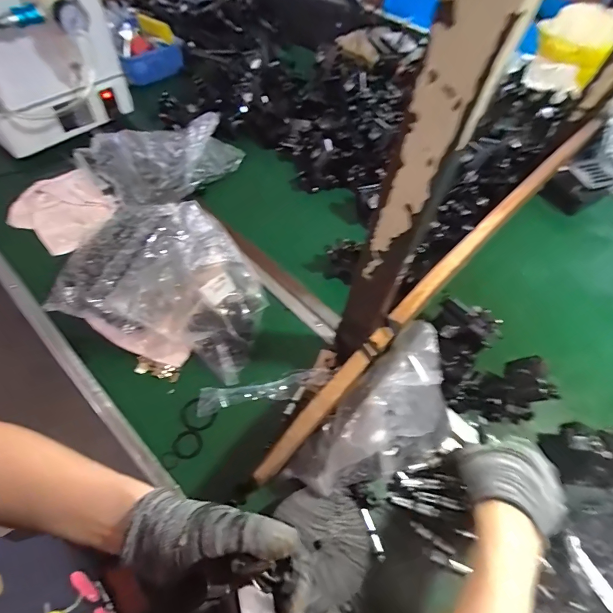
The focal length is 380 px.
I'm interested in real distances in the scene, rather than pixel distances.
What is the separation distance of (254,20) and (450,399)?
2.658 feet

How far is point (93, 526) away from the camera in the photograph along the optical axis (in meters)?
0.280

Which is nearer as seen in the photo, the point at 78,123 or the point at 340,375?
the point at 340,375

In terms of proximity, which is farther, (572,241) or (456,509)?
(572,241)

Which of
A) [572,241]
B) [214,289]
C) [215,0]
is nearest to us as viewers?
[214,289]

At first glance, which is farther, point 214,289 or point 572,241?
point 572,241

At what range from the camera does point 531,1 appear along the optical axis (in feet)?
0.522

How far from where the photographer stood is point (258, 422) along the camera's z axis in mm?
440

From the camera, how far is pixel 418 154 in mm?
230

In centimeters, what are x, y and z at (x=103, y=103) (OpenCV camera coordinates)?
(-28.4, -28.5, 52.6)

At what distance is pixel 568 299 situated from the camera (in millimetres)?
547

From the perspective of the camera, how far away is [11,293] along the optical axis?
0.455 m

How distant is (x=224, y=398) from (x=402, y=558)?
25.3cm

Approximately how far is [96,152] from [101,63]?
4.36 inches

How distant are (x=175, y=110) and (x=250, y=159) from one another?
13.4cm

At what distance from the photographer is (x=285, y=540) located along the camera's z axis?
0.246m

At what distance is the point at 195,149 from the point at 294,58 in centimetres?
33.7

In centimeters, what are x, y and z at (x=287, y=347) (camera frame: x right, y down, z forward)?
(-2.5, 5.5, 49.8)

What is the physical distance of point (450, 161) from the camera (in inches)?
8.95

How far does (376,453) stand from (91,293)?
369mm

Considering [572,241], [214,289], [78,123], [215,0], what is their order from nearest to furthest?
[214,289]
[78,123]
[572,241]
[215,0]

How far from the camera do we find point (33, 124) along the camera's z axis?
0.465 m

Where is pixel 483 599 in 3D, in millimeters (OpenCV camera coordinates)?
(127, 210, 270)
